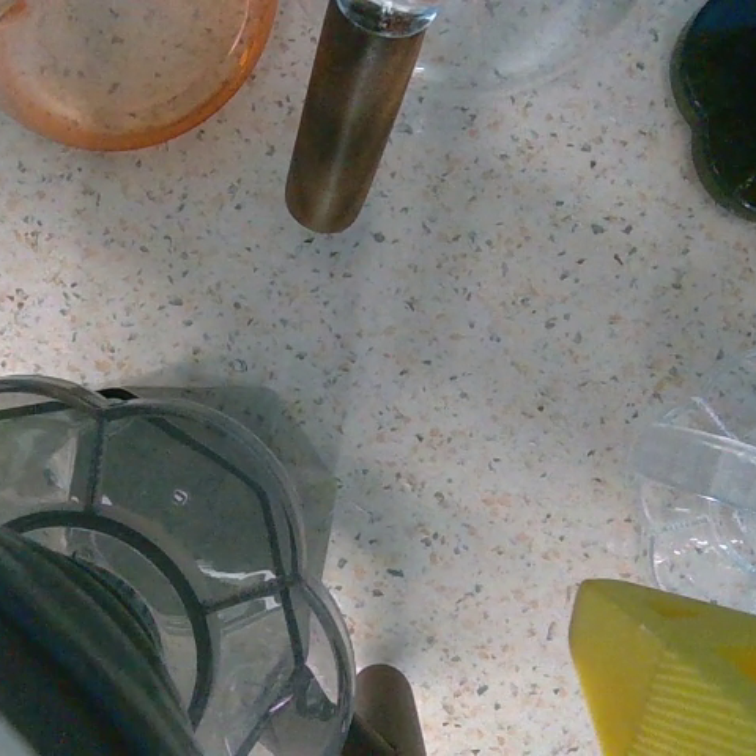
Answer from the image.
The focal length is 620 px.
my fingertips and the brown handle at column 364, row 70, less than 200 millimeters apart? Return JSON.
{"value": true}
